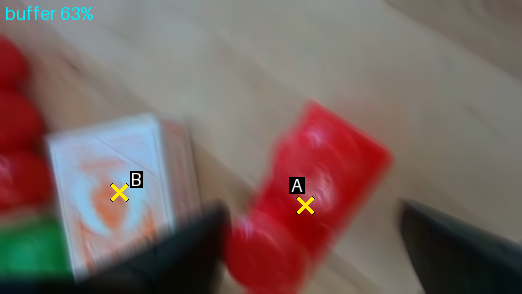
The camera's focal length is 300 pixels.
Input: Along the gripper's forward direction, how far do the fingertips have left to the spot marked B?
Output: The spot marked B is 0.8 inches ahead.
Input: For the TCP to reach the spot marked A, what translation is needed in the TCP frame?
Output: To get to the spot marked A: 0.3 inches left, 0.6 inches up and 0.7 inches back.
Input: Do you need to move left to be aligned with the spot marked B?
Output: Yes.
